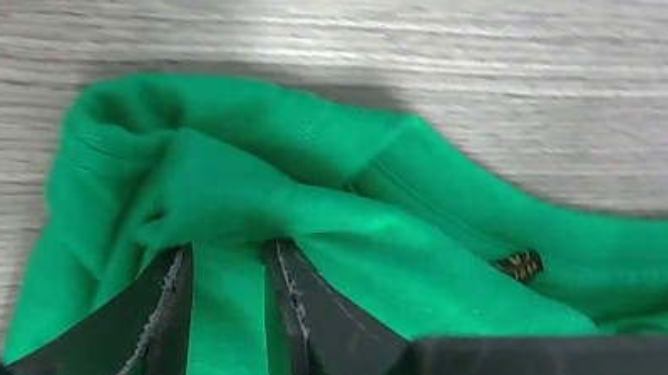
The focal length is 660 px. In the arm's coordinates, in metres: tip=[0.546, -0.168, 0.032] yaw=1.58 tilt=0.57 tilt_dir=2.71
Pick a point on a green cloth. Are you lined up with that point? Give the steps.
Green cloth: pixel (223, 166)
Where the gripper would land: (228, 238)
Gap right in the image ≈ -0.001 m
Gap up in the image ≈ 0.017 m
Image right, in the arm's axes = (cos(yaw), sin(yaw)) = (cos(1.58), sin(1.58)) = (-0.009, 1.000)
Image up, in the arm's axes = (-sin(yaw), cos(yaw)) = (-1.000, -0.009)
Move = gap right × image right + gap up × image up = -0.001 × (-0.009, 1.000) + 0.017 × (-1.000, -0.009) = (-0.017, -0.001) m
New position = tip + move = (0.546, -0.168) + (-0.017, -0.001) = (0.529, -0.169) m
Distance to move = √((-0.017)² + (-0.001)²) = 0.017 m
Lined up (within 0.02 m)? 0.017 < 0.02, so yes
